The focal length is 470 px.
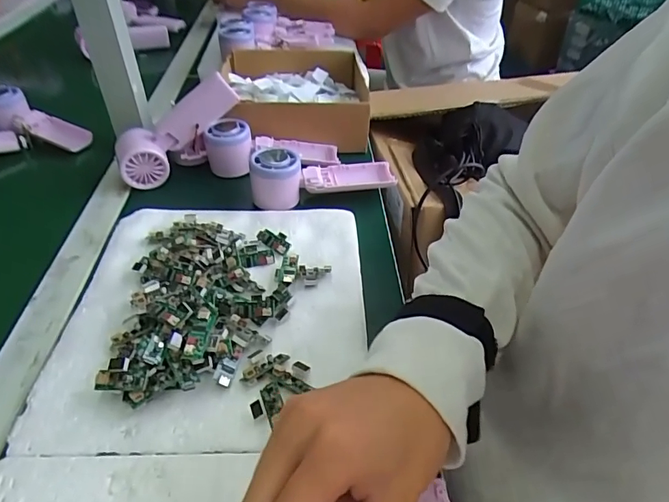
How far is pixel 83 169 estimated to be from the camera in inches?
25.53

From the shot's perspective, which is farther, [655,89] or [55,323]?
[55,323]

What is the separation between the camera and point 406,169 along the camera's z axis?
0.61m

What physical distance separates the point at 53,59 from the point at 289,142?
726 millimetres

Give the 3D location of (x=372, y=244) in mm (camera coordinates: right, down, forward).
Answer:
(41, -7, 504)

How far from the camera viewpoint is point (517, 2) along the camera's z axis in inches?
91.88

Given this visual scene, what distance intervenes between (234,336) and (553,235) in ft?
0.83

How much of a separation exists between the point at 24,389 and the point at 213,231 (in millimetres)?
203

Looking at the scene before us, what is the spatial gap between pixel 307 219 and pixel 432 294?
0.23m

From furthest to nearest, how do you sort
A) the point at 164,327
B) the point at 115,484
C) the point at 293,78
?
the point at 293,78, the point at 164,327, the point at 115,484

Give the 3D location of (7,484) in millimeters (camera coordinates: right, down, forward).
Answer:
(-204, 145, 291)

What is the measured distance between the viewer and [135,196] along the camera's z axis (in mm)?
550

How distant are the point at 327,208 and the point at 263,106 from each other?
16.5 centimetres

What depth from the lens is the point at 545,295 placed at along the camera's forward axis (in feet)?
0.91

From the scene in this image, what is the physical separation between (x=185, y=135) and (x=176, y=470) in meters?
0.37

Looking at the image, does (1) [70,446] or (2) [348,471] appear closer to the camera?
(2) [348,471]

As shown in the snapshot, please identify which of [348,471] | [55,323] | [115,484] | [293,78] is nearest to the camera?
[348,471]

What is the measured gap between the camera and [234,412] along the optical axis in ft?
1.08

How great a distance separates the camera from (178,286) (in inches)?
15.63

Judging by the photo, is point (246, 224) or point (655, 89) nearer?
point (655, 89)

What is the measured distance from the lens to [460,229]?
1.188ft

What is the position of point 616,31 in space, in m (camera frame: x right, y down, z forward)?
(1.203, -0.938, 1.993)

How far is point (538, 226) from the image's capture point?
349 millimetres
